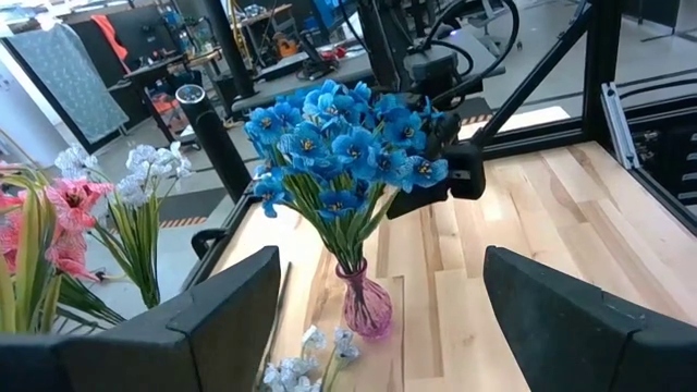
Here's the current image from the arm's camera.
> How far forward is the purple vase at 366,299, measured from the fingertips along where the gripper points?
25.0 centimeters
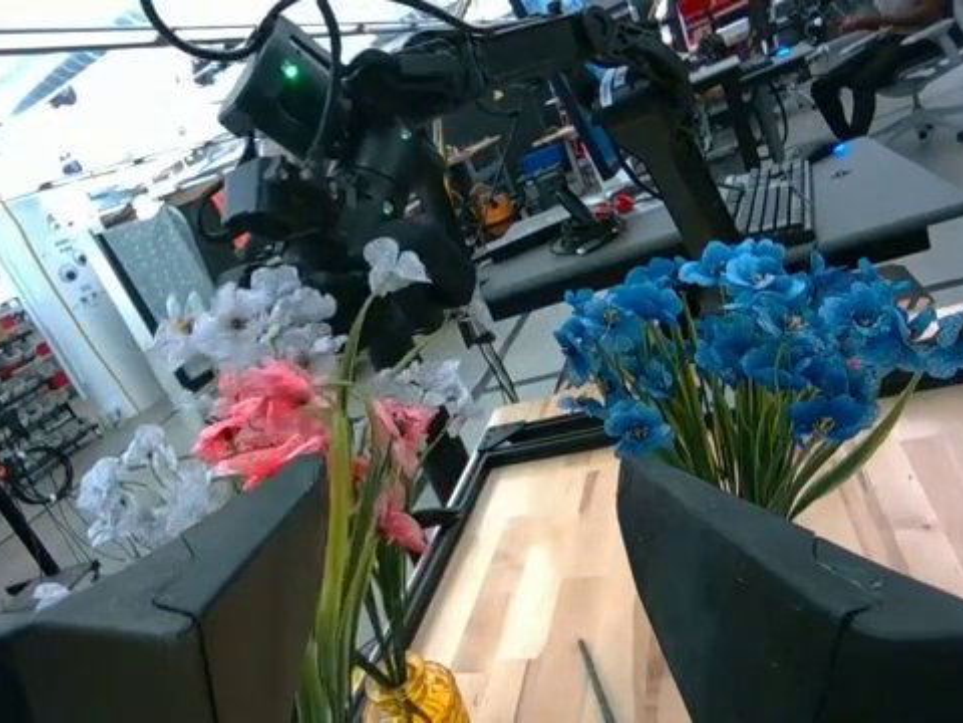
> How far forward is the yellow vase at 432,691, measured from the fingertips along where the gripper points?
25.5 centimeters
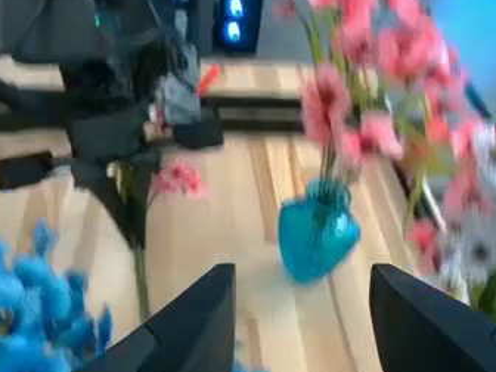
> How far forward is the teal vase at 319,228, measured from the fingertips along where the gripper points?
35.5 centimeters
